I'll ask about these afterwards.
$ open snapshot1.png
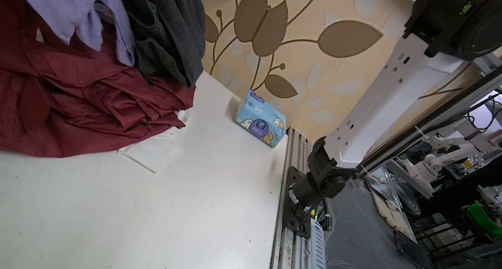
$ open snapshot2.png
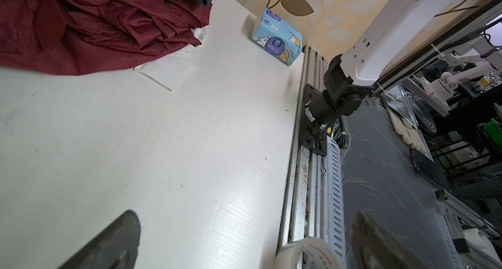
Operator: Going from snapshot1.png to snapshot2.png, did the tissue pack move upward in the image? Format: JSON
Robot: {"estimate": "yes"}
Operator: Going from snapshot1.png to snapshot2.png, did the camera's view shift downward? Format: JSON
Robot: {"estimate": "yes"}
